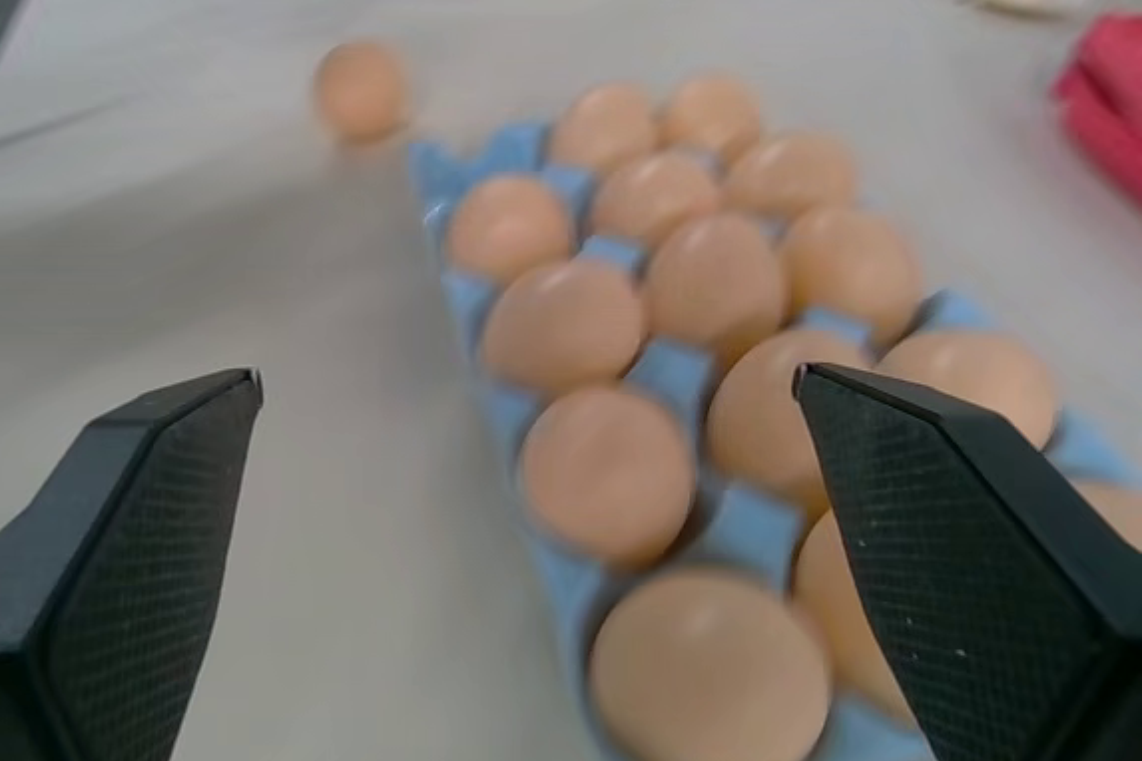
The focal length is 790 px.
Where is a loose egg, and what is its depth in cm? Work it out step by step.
Location: (359, 86)
Edge pixels: (362, 40), (362, 146)
Size in pixels = 146 − 40 = 106 px
Real size ≈ 4.6 cm
Distance from the camera = focal length × real size ÷ size in pixels = 790 × 4.6 ÷ 106 = 34.3 cm
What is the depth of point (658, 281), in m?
0.229
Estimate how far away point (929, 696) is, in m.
0.074
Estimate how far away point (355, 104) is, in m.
0.341
